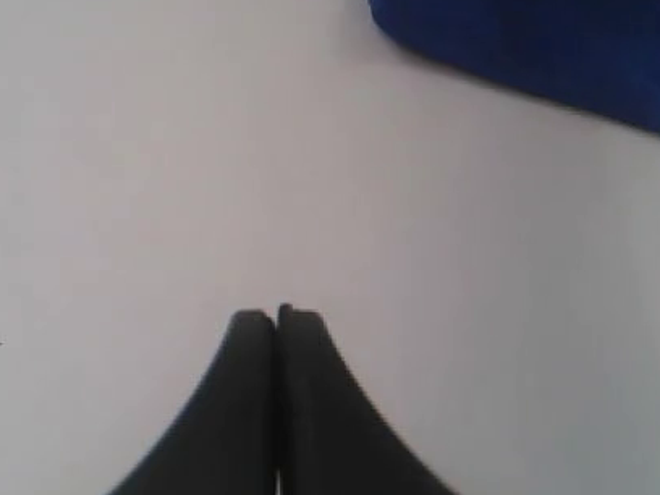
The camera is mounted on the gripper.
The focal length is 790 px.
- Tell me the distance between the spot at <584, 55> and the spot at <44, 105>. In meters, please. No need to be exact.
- ~0.23 meters.
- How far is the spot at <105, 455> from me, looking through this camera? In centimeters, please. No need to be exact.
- ~28 centimeters.
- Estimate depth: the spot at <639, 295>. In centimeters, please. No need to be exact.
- ~33 centimeters.
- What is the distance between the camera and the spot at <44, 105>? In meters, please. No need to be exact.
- ~0.31 meters.
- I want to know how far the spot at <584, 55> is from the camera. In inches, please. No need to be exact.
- ~14 inches.
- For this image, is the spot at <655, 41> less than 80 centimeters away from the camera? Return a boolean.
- True
